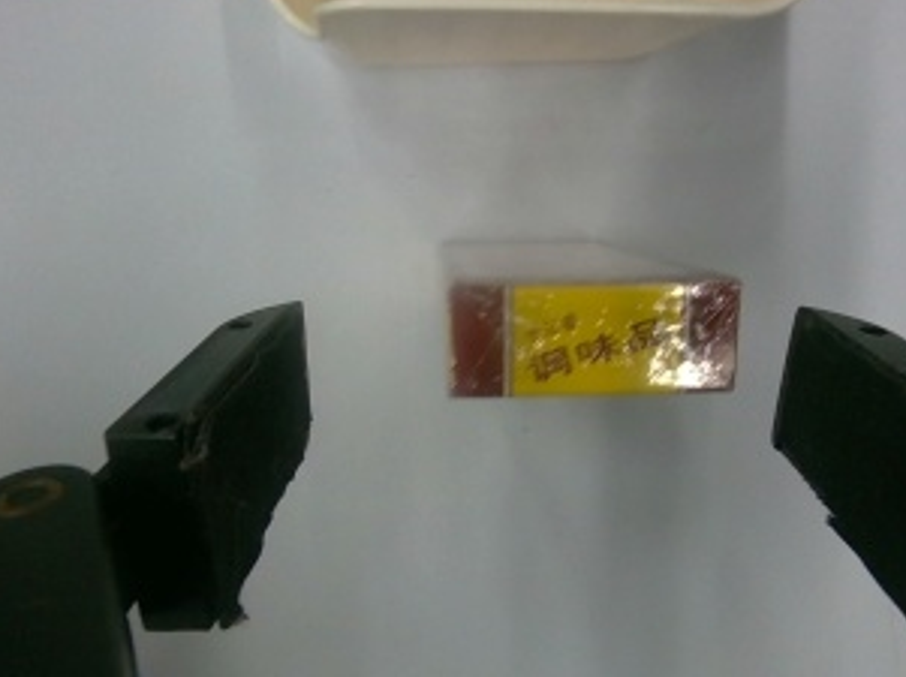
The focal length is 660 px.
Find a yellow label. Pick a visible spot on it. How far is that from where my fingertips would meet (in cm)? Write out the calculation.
Where the fingertips would meet: pixel (529, 353), depth ≈ 11.2 cm
Yellow label: pixel (600, 335), depth ≈ 13.1 cm
Forward = object depth − fingertip depth = 13.1 − 11.2 = 1.9 cm
Right of the fingertips ≈ 1.6 cm
Down from the fingertips ≈ -0.2 cm
Straight-line distance = √(forward² + right² + down²) = √(1.9² + 1.6² + (-0.2)²) = 2.5 cm
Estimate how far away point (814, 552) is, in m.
0.278
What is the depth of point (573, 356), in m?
0.131
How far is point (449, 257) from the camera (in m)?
0.246
